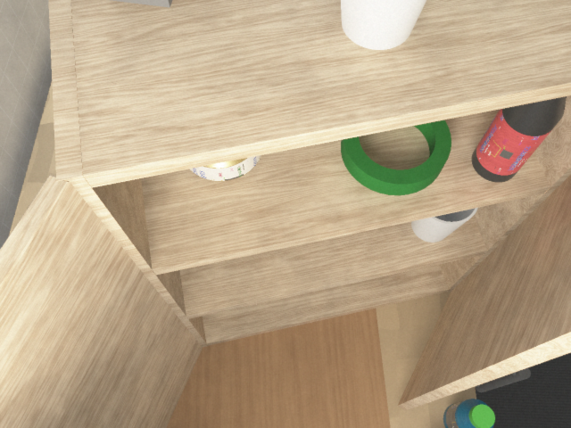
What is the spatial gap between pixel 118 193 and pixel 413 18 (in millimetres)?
250

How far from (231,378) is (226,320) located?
0.089 meters

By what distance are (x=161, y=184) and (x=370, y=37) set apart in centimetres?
26.4

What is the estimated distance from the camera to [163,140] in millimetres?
329

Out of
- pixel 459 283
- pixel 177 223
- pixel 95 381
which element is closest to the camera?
pixel 95 381

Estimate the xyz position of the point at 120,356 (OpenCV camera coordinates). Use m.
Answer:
(-0.158, 0.136, 0.498)

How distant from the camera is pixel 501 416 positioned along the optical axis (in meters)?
1.637

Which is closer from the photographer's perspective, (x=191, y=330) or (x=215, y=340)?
(x=191, y=330)

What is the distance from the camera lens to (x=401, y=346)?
0.824 m

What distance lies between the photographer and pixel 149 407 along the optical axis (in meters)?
0.649

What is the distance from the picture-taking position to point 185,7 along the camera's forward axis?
0.376m

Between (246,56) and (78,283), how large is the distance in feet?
0.654

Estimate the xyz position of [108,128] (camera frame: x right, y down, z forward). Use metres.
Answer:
(-0.113, -0.055, 0.333)

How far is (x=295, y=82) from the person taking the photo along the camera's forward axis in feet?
1.141

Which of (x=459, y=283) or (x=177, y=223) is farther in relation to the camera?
(x=459, y=283)

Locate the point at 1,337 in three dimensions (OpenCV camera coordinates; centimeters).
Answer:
(-16.7, 7.3, 30.5)

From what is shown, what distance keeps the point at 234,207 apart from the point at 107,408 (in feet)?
0.770

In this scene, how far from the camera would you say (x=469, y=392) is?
0.795 m

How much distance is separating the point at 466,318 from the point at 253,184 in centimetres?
30.9

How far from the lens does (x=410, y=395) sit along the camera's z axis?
2.350 ft

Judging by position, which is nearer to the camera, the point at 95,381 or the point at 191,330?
the point at 95,381

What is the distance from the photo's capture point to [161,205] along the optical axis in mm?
510

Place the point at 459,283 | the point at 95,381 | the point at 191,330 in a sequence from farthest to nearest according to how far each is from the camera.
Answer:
the point at 459,283
the point at 191,330
the point at 95,381
